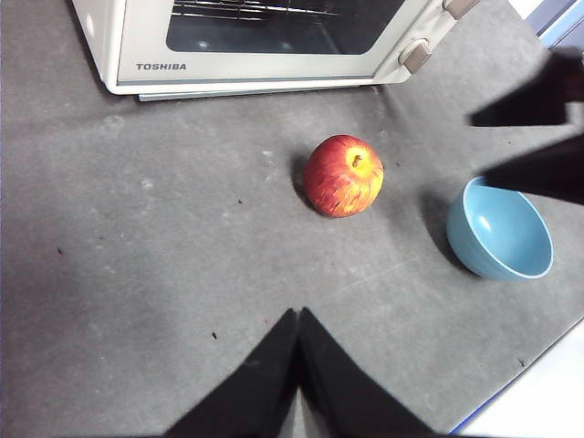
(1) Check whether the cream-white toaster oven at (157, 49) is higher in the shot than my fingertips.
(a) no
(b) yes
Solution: (b) yes
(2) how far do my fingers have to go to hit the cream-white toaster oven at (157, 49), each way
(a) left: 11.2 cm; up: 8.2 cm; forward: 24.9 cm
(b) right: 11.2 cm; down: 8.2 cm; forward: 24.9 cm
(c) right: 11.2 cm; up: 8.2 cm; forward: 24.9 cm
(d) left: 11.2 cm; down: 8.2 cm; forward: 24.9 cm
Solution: (a) left: 11.2 cm; up: 8.2 cm; forward: 24.9 cm
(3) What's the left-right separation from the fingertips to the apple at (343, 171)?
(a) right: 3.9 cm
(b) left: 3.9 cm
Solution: (a) right: 3.9 cm
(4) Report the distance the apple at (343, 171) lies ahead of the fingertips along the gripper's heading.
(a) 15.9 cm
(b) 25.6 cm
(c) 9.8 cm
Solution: (b) 25.6 cm
